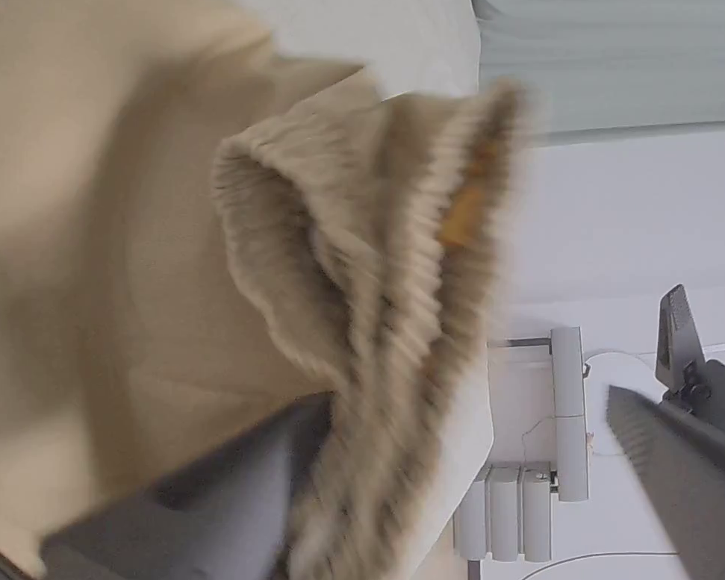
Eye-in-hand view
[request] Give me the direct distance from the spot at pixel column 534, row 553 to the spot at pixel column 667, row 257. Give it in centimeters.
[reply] 193.4
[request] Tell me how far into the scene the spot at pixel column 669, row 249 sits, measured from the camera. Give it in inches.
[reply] 65.1
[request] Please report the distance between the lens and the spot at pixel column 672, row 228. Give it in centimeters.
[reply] 161.7
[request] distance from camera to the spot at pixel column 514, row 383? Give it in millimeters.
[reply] 2400
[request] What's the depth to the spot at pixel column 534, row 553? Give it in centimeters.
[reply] 205.1
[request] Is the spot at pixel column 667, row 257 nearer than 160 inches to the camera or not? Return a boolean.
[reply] True
